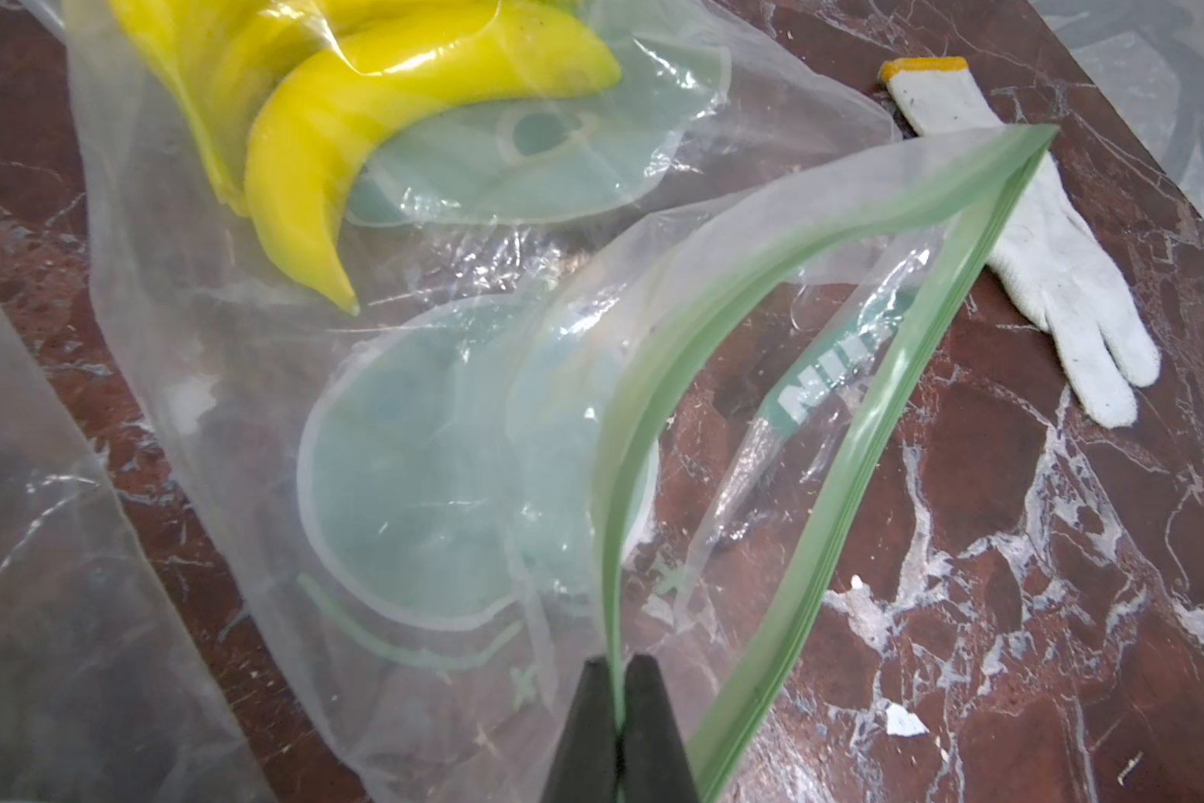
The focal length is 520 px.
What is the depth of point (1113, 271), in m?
0.28
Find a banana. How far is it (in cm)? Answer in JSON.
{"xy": [499, 50], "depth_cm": 19.1}
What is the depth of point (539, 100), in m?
0.21
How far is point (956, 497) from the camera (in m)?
0.22
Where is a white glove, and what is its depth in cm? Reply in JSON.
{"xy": [1051, 263], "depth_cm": 26.7}
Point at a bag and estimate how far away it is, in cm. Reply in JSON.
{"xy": [61, 733], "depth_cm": 11.9}
